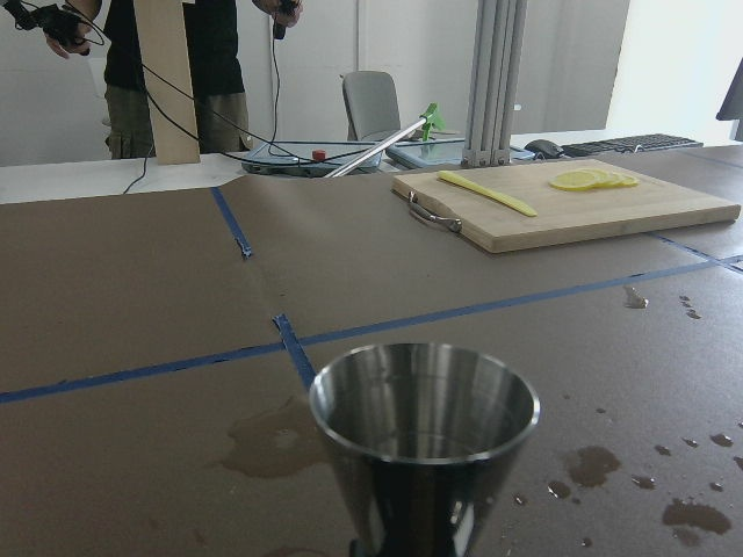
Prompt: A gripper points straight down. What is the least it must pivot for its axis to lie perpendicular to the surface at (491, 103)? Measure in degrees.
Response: 88

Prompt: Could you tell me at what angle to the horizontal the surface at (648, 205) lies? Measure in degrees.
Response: 0

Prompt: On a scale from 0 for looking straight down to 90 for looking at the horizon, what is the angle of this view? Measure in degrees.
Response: 64

